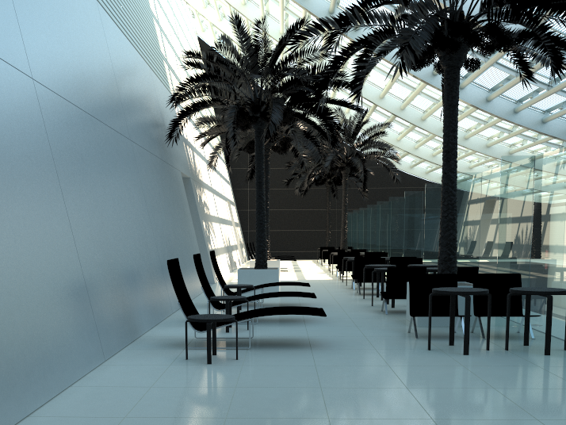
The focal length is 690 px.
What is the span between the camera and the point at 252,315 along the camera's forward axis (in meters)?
8.95

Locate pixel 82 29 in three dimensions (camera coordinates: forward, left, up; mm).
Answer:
(11192, 3130, 2797)

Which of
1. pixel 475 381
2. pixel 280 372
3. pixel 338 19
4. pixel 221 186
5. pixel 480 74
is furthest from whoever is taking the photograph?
pixel 221 186

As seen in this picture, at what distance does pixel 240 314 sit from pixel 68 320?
296 centimetres

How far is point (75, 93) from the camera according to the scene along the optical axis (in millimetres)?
9746

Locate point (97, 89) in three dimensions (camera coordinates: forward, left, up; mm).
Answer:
(11186, 2927, 1908)

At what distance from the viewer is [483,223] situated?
44.6 ft

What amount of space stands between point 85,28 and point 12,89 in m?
4.62

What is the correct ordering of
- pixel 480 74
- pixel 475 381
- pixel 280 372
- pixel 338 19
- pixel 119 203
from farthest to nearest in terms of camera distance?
1. pixel 480 74
2. pixel 338 19
3. pixel 119 203
4. pixel 280 372
5. pixel 475 381

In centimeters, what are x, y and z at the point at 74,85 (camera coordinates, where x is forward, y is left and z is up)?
(982, 288, 173)

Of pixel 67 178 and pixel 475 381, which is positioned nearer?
pixel 475 381

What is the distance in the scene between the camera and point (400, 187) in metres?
42.0

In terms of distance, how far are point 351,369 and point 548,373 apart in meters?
2.05

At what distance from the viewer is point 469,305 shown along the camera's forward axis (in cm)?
836

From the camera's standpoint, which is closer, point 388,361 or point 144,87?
point 388,361

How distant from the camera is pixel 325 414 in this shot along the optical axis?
5488 mm

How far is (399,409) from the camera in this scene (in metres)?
5.66

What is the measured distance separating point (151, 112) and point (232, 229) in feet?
59.1

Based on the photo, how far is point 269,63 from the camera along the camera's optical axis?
16874 mm

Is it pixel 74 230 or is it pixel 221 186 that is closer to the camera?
pixel 74 230

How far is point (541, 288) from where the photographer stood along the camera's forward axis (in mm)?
8905

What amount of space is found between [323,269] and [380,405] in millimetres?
23619

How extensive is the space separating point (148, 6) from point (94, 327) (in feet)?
49.6
